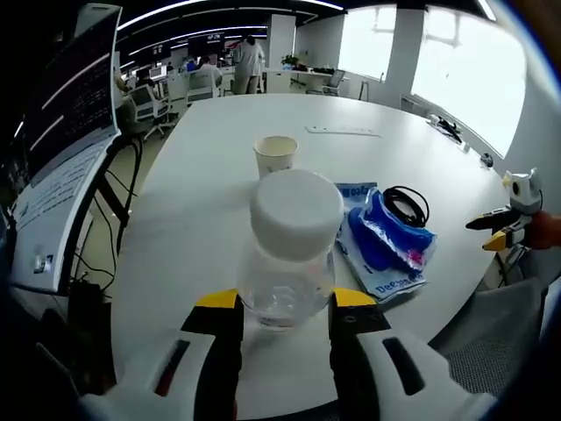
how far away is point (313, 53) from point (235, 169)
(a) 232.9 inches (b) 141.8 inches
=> (a) 232.9 inches
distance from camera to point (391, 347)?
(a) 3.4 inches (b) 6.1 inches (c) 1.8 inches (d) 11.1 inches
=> (c) 1.8 inches
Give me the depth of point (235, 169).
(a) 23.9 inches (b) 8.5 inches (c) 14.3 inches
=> (c) 14.3 inches
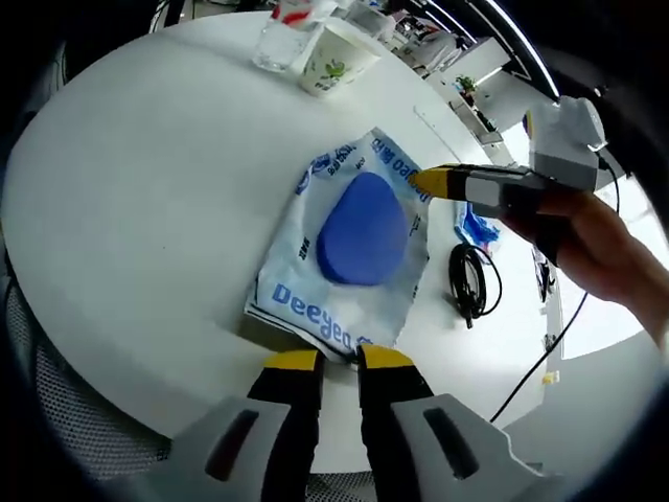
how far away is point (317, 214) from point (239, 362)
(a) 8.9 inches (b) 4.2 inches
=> (b) 4.2 inches
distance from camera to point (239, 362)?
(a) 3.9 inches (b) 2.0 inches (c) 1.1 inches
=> (a) 3.9 inches
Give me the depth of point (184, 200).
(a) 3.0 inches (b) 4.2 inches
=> (b) 4.2 inches
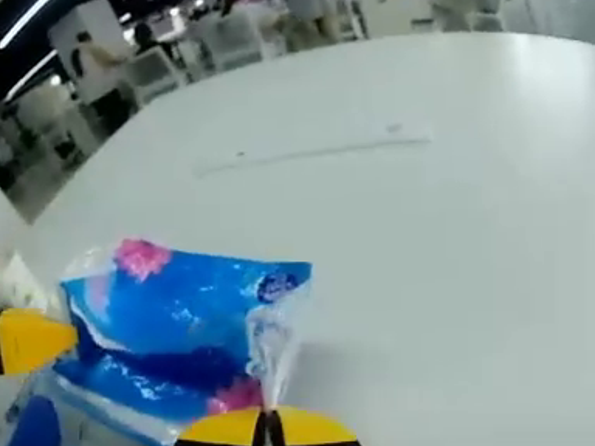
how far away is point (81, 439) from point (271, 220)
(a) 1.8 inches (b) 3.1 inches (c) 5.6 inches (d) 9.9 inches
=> (d) 9.9 inches
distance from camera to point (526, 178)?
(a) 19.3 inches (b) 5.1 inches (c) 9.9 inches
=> (c) 9.9 inches
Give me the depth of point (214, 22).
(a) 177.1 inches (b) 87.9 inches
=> (b) 87.9 inches
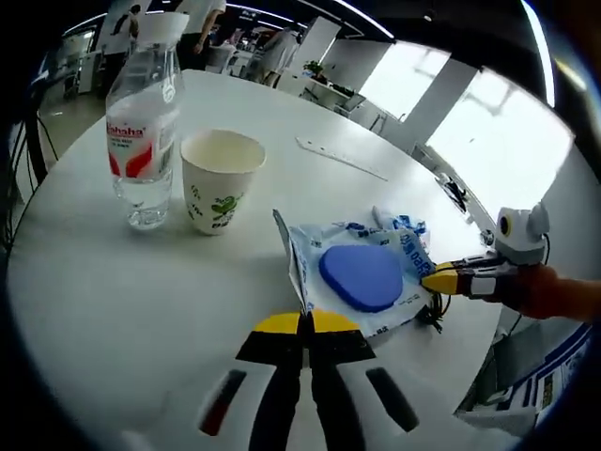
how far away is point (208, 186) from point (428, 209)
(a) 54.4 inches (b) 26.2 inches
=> (b) 26.2 inches
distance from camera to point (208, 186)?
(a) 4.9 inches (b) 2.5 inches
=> (a) 4.9 inches
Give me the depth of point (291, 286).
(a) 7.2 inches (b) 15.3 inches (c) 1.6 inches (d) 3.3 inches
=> (a) 7.2 inches
